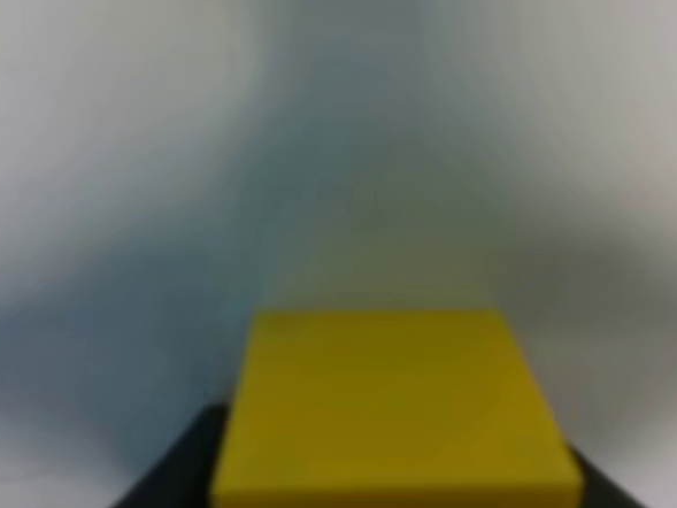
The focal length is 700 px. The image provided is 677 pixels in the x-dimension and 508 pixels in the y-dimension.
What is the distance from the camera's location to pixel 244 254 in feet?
0.332

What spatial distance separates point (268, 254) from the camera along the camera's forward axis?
0.101m

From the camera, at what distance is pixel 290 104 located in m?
0.091

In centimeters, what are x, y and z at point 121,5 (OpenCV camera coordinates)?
(-2.6, -3.0, 8.6)

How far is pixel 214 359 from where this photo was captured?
11.1 cm

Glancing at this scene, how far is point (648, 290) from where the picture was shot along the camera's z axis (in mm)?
103

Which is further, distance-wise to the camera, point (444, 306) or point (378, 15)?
point (444, 306)

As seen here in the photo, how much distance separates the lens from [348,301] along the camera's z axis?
107 mm

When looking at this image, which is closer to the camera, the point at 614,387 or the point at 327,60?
the point at 327,60

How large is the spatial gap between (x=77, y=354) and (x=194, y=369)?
0.018 metres

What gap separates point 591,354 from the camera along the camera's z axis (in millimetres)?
109

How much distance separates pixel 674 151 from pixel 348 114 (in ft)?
0.145

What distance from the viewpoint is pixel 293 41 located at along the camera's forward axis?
0.289ft

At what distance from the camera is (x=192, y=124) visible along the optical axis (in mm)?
92

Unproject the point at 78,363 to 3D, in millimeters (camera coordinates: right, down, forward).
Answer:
(-40, 17, 111)

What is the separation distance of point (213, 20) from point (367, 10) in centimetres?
1.9

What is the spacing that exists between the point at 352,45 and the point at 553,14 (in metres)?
0.025

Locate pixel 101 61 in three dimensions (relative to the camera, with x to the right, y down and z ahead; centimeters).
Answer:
(-3.0, -2.4, 8.9)

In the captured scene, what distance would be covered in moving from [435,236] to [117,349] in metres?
0.052
